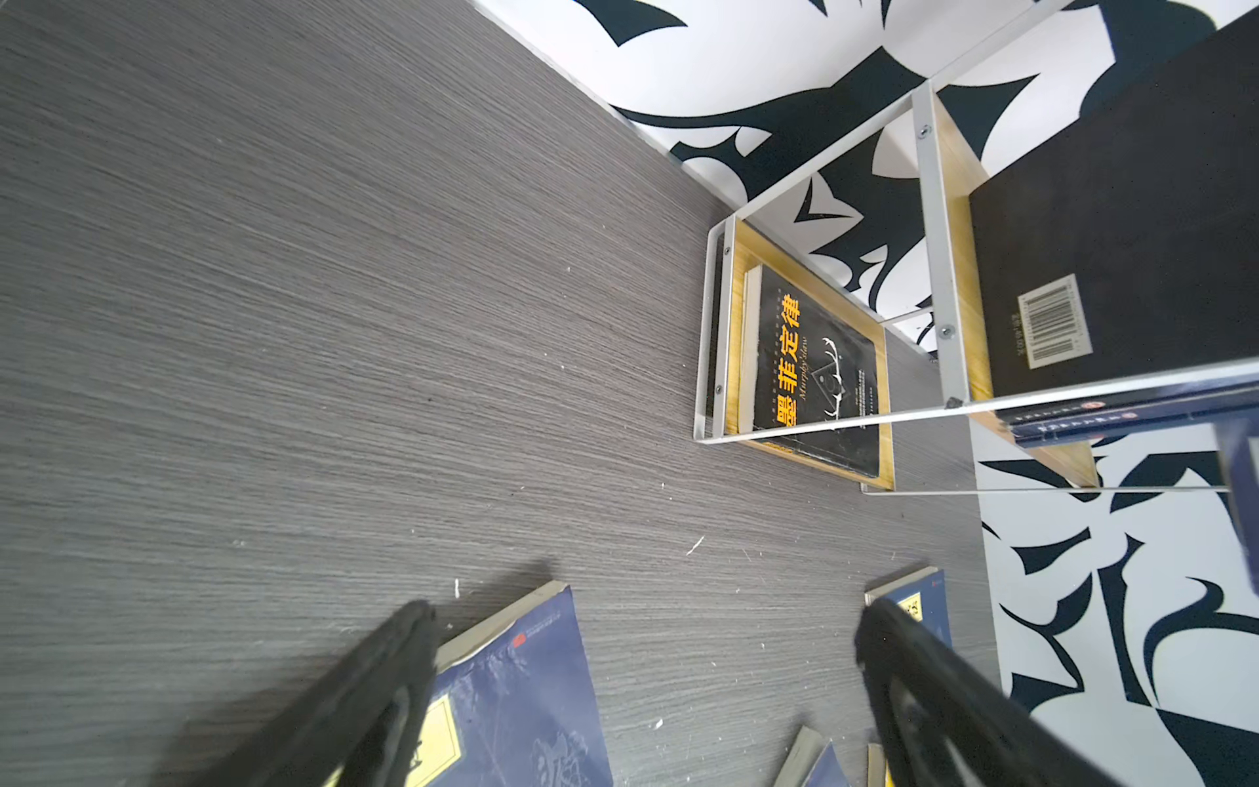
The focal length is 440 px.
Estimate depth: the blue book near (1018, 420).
9.5 in
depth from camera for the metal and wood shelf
10.8 in
